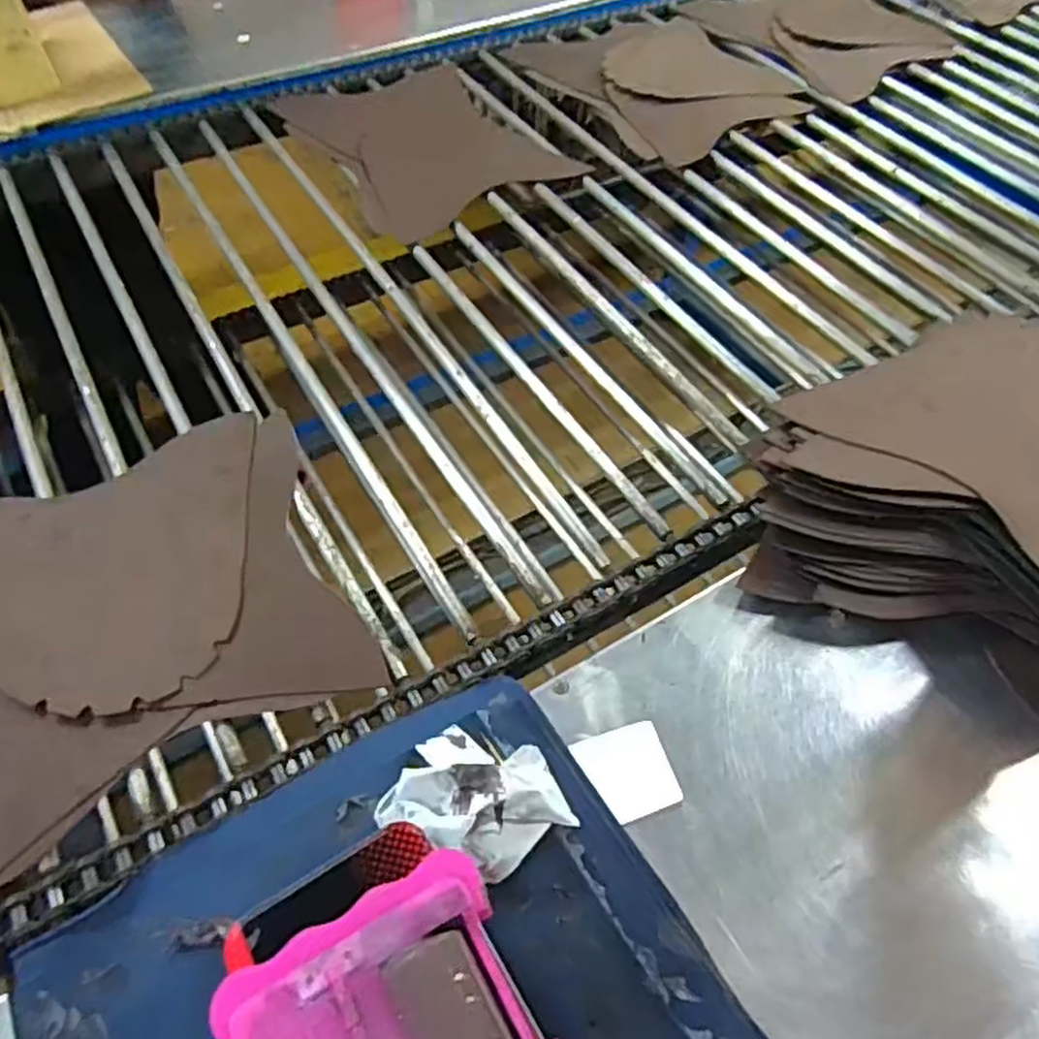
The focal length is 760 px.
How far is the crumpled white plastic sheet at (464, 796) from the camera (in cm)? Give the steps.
Endpoints: (417, 744), (579, 827)
True span ≈ 10.3 cm
Apparent span = sqrt((579 - 417)^2 + (827 - 744)^2) = 182 px
Distance = focal length * true span / apparent span = 760 * 10.3 / 182 = 43.0 cm
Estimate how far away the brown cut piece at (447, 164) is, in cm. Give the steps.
Endpoints: (272, 107), (586, 172)
True span ≈ 38.8 cm
Apparent span = sqrt((586 - 272)^2 + (172 - 107)^2) = 321 px
Distance = focal length * true span / apparent span = 760 * 38.8 / 321 = 91.9 cm
